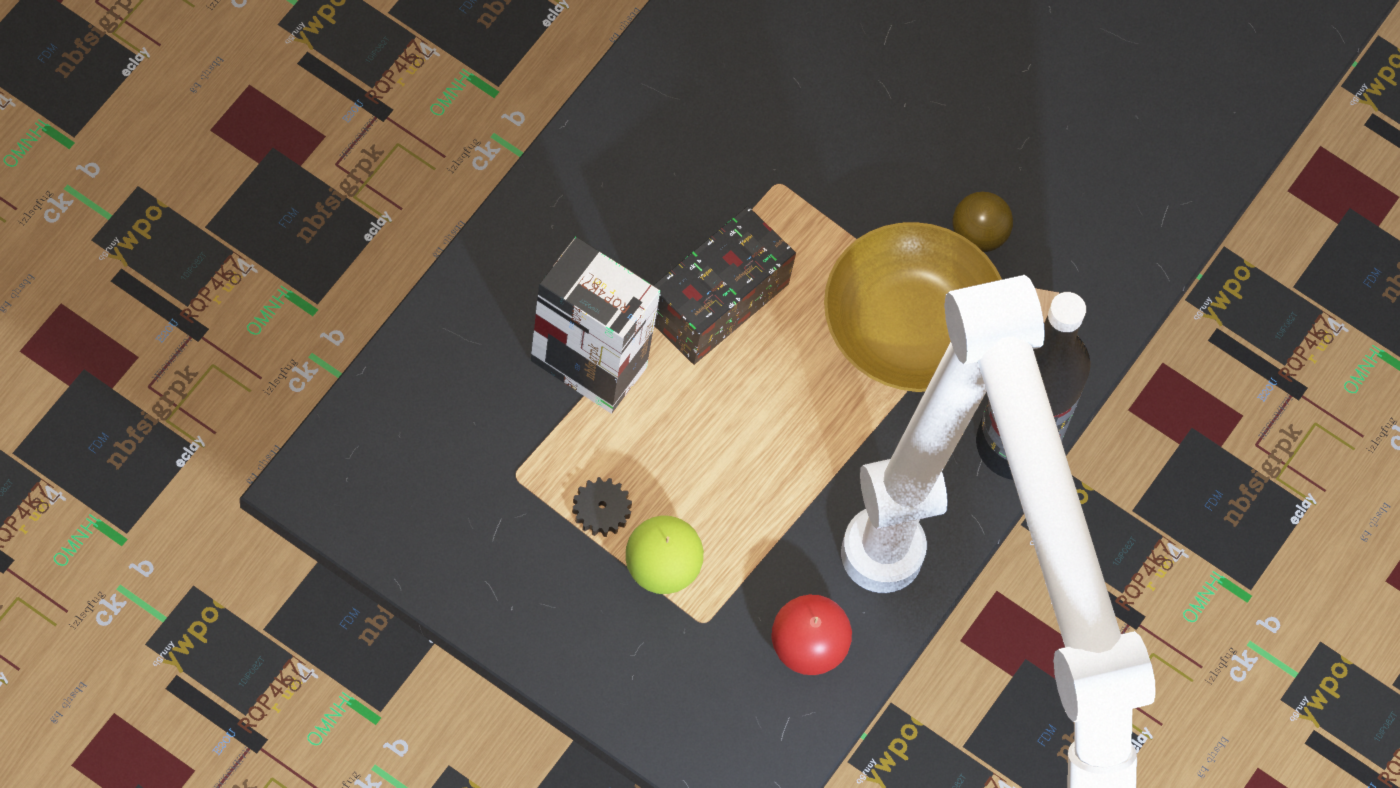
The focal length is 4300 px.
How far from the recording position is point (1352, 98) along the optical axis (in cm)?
484.8

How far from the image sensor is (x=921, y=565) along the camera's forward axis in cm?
388.9

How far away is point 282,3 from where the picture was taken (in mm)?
4787

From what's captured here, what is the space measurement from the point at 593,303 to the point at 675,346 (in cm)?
19.3

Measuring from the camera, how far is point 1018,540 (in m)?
4.603

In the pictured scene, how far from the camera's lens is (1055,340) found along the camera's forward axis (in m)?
3.719

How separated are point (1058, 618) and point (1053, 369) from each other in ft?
1.655

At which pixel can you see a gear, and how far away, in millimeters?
(597, 514), 3890 millimeters

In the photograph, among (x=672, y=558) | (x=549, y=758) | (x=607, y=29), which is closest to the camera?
(x=672, y=558)

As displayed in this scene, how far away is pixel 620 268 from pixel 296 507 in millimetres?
371

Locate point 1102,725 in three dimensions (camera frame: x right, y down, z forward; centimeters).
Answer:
(30.8, 25.4, 328.9)

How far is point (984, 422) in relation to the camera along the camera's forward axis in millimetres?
3913

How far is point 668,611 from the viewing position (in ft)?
12.708

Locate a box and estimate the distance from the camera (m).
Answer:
(722, 284), 3.924 m

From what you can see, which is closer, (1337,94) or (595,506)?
(595,506)

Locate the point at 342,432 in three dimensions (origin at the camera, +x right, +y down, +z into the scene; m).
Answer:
(-0.326, 0.035, 3.916)

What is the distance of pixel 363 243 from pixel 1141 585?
3.019 ft

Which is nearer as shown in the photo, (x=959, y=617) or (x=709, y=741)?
(x=709, y=741)

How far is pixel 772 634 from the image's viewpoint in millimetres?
3833
